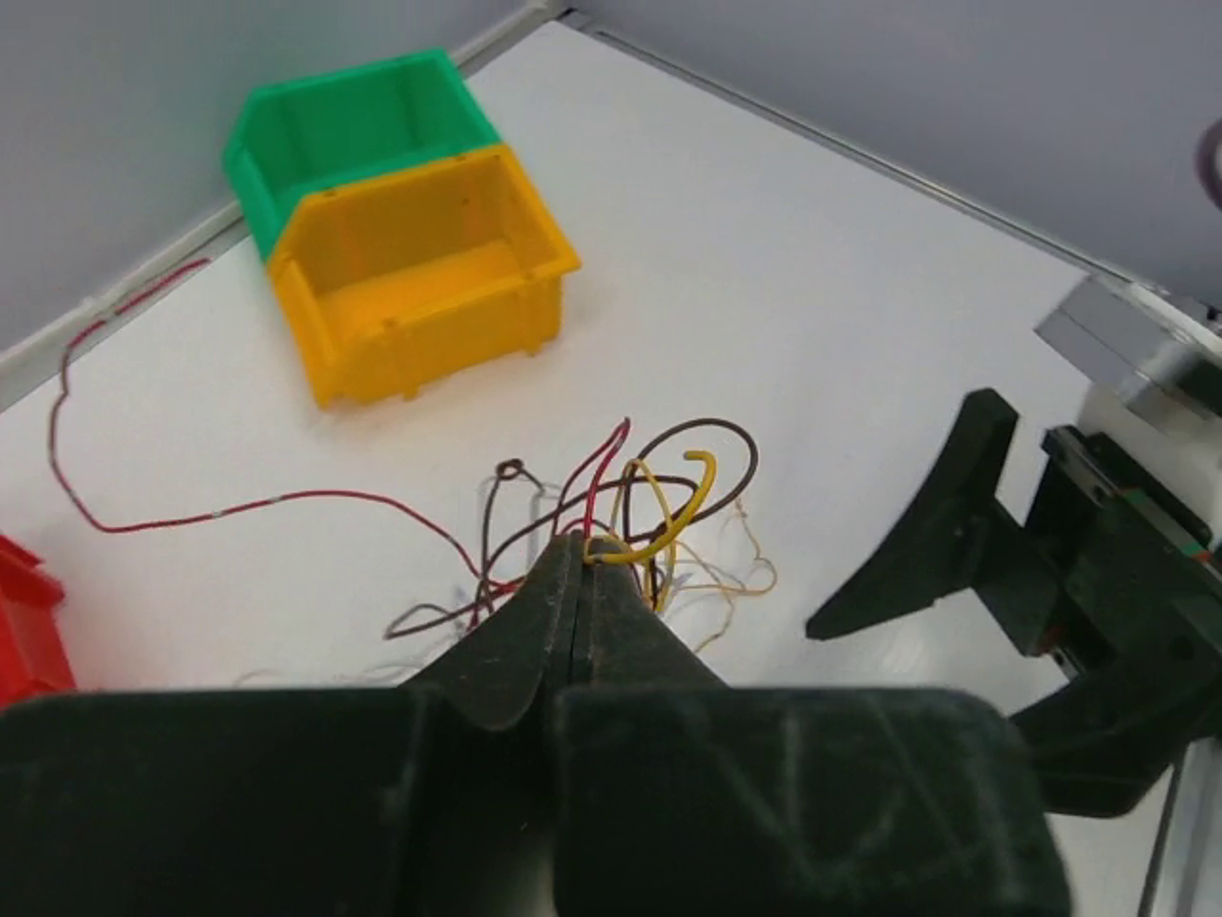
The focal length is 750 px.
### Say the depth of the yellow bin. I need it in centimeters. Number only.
54.4

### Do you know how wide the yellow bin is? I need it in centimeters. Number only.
18.1

